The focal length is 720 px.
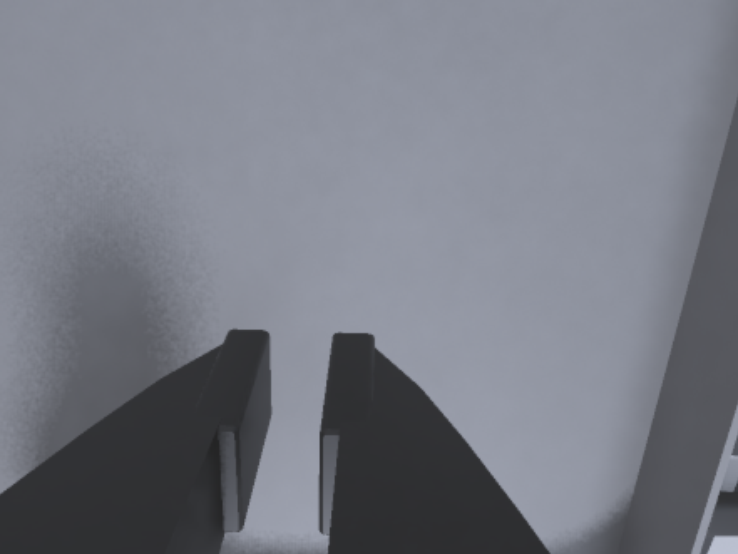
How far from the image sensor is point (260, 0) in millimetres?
153

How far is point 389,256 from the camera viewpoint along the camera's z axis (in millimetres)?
174

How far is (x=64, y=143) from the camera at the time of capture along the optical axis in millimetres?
162

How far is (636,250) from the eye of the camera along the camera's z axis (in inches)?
6.89

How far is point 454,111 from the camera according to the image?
16.2 centimetres

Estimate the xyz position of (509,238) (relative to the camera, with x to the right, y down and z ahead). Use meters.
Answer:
(0.034, -0.009, 0.173)

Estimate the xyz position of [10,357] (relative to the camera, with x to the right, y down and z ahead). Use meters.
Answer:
(-0.090, 0.020, 0.182)

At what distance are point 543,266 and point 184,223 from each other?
86 mm

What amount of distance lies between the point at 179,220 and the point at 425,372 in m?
0.072

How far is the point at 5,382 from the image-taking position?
184 mm

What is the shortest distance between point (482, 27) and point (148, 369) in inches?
4.52

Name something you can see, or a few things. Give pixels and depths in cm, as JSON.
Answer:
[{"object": "tray", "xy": [390, 198], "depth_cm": 16.9}]

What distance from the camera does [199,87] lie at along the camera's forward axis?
0.159m

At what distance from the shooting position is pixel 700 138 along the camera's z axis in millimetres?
165

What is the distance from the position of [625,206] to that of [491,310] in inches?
1.58
